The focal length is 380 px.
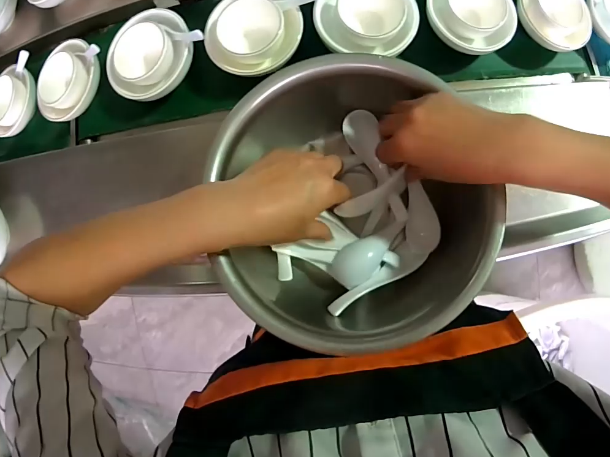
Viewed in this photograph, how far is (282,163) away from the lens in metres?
0.29

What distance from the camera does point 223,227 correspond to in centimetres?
25.3

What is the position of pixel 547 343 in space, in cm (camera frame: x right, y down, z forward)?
(73.9, 40.0, 97.4)

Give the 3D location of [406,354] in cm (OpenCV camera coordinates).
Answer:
(7.2, 9.5, 26.1)

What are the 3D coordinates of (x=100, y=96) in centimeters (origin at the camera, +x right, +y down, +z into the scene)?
(-30.2, -17.6, 46.7)

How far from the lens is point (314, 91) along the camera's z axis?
1.335 ft

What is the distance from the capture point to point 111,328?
1499 mm

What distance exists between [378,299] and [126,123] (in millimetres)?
395

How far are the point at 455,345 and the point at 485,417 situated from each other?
0.235 feet

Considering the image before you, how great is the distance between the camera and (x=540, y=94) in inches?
14.32

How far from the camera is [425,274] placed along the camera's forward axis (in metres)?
0.35

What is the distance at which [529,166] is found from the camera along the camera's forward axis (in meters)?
0.22

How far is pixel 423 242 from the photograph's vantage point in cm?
35.6

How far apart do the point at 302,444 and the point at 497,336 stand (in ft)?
0.54

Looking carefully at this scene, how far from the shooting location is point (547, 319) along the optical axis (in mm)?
912
